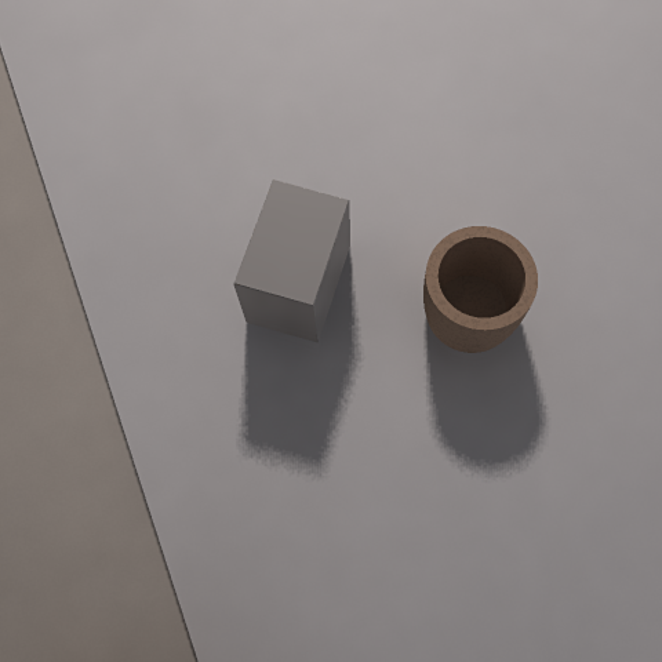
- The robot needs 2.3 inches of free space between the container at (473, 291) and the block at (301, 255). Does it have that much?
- No.
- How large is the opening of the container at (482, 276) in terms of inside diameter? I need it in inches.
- Roughly 1.3 inches.
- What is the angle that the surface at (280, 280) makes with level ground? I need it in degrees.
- Roughly 0 degrees.
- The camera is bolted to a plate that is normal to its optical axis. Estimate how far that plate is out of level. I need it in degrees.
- Roughly 20 degrees.
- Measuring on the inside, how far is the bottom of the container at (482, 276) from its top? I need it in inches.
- Roughly 1.2 inches.
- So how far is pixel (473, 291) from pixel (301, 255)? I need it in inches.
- Roughly 3.0 inches.
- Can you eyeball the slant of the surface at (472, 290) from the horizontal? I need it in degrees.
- Roughly 0 degrees.
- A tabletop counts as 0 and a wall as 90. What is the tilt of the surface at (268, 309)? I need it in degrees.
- Roughly 90 degrees.
